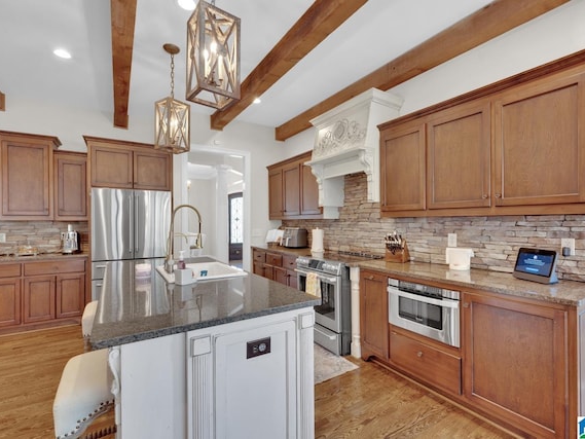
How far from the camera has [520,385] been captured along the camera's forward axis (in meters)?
1.82

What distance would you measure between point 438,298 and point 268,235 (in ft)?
11.3

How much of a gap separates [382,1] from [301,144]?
2967 millimetres

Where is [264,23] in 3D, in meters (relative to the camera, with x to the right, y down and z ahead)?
(-0.22, -1.62, 2.58)

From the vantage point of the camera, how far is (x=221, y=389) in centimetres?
140

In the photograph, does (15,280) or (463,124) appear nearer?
(463,124)

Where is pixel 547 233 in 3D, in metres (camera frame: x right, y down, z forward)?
(1.85, 0.10, 2.16)

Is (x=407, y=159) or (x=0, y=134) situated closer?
(x=407, y=159)

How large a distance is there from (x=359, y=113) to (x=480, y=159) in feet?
4.56

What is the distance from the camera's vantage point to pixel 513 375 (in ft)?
6.07

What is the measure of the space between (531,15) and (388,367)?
3028 millimetres

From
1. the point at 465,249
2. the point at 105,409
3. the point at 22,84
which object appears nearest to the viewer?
the point at 105,409

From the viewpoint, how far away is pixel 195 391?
1.34 meters

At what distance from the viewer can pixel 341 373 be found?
9.00ft

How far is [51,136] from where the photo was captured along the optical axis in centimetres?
417

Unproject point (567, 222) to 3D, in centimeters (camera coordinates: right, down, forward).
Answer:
(190, 2, 206)

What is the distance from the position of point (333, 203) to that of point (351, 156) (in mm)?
781

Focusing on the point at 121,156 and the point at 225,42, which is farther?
the point at 121,156

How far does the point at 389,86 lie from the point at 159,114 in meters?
2.35

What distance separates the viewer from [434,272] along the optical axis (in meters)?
2.42

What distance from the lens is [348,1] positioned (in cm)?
202

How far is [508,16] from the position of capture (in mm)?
2207

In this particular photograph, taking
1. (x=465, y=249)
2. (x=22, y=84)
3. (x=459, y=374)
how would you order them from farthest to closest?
(x=22, y=84)
(x=465, y=249)
(x=459, y=374)
